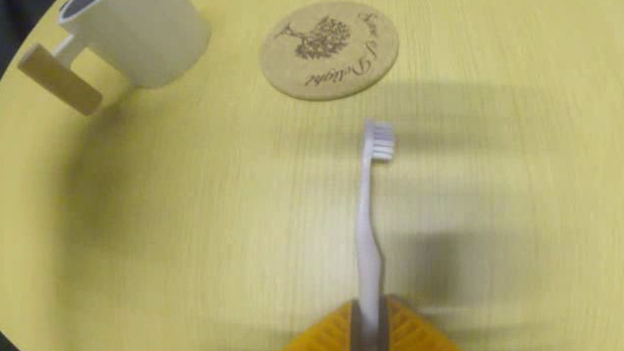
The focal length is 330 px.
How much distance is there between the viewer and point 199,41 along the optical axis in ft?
0.68

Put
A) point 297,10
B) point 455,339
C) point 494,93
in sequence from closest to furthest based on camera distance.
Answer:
1. point 455,339
2. point 494,93
3. point 297,10

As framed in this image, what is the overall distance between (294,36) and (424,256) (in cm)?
17.3

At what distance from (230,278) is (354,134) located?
0.370ft

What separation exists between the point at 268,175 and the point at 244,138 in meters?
0.03

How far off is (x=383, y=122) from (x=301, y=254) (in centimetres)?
9.2

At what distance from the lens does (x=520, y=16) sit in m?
0.17

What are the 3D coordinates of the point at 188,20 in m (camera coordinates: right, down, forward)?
(-0.091, -0.120, 0.185)

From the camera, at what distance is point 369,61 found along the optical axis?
0.18m

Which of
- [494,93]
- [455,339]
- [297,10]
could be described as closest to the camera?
[455,339]

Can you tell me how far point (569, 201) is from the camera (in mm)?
134

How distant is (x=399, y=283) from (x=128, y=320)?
7.14 inches

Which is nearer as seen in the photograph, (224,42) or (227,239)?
(227,239)

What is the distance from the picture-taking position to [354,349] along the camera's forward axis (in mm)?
104

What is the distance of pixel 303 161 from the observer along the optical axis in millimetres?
173

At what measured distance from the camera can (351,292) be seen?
149mm

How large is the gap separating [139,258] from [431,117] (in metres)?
0.20

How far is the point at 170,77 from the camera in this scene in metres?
0.21

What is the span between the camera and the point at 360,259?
0.485 feet

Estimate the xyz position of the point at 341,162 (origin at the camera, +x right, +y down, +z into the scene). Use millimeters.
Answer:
(15, -8, 168)

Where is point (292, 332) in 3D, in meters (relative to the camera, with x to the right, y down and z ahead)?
(-0.014, 0.093, 0.149)

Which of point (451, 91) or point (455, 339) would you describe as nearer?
point (455, 339)

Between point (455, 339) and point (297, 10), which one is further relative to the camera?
point (297, 10)
